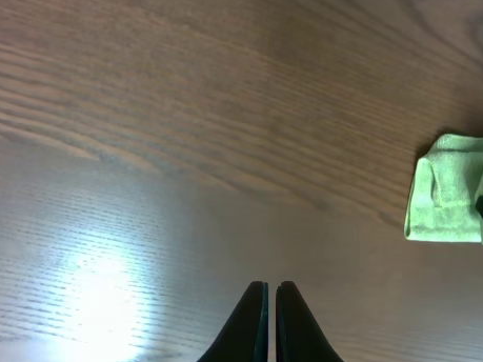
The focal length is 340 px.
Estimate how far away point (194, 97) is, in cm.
33.1
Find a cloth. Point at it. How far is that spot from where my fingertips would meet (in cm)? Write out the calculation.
Where the fingertips would meet: pixel (266, 299), depth ≈ 9.5 cm
Cloth: pixel (469, 167), depth ≈ 40.1 cm
Ahead = object depth - fingertip depth = 40.1 - 9.5 = 30.6 cm
Right of the fingertips ≈ 23.6 cm
Down from the fingertips ≈ -4.7 cm
Distance = √(ahead² + right² + down²) = √(30.6² + 23.6² + (-4.7)²) = 38.9 cm
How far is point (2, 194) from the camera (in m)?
0.30
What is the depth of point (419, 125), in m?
0.39
